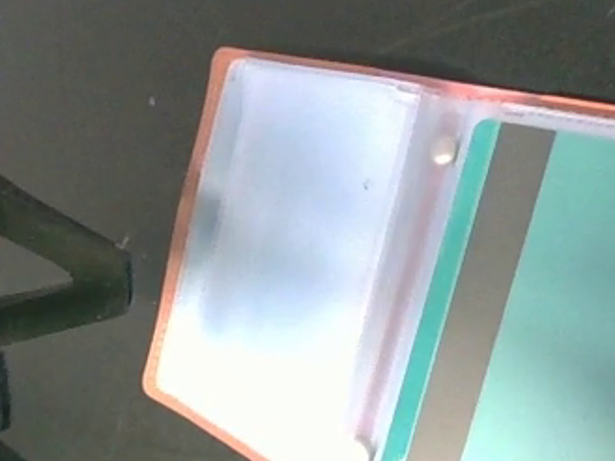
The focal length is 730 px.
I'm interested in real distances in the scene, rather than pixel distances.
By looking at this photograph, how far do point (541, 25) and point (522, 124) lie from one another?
2.5 centimetres

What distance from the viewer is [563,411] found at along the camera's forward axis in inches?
5.33

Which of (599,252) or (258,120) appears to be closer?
(599,252)

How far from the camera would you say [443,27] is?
0.174 m

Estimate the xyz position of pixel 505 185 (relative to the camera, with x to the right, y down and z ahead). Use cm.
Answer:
(4.1, -0.9, 14.9)

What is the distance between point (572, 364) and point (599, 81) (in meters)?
0.058

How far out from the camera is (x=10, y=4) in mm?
310

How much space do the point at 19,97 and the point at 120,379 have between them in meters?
0.127

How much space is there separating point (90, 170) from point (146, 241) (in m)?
0.042

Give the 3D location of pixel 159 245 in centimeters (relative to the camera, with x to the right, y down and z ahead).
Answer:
(-4.5, 0.5, 23.2)

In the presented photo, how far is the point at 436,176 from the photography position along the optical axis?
158 millimetres

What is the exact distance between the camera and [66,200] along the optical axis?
0.268 metres

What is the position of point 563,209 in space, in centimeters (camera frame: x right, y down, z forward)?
(5.0, -0.4, 14.1)

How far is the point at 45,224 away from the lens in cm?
17.8

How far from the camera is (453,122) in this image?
15.8cm

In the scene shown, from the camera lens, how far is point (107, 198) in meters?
0.252

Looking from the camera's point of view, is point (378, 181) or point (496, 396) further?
point (378, 181)

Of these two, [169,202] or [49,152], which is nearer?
[169,202]

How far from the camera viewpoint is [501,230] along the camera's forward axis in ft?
0.487

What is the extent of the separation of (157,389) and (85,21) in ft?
0.452

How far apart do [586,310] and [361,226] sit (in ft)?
0.182

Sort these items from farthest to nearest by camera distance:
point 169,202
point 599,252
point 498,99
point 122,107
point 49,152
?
point 49,152 > point 122,107 > point 169,202 > point 498,99 > point 599,252

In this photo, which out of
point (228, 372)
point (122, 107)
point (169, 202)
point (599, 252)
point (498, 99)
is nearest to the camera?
point (599, 252)
